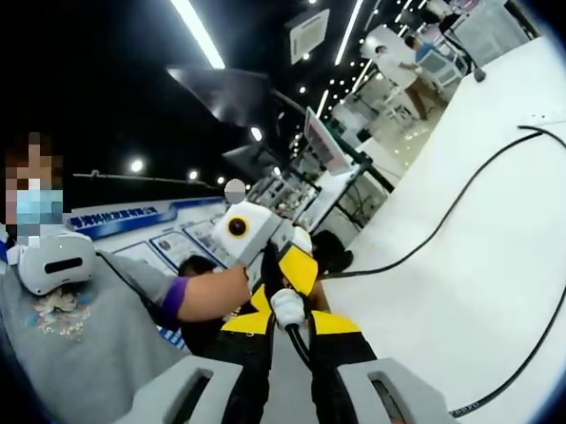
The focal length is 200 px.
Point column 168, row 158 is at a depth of 2.5 m.
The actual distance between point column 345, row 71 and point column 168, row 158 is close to 5.6 m.
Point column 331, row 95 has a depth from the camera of 5.4 m.
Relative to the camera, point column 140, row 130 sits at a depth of 1.8 m.
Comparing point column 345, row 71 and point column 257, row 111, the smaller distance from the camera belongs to point column 257, row 111.
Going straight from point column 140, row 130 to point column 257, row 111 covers 2.0 m.
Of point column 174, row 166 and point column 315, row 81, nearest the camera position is point column 174, row 166.
